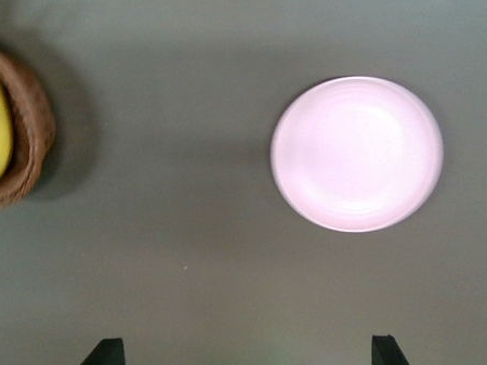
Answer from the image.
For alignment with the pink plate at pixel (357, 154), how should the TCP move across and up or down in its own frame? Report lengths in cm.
11.3 right, 6.4 up
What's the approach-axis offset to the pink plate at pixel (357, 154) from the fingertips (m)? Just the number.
0.356
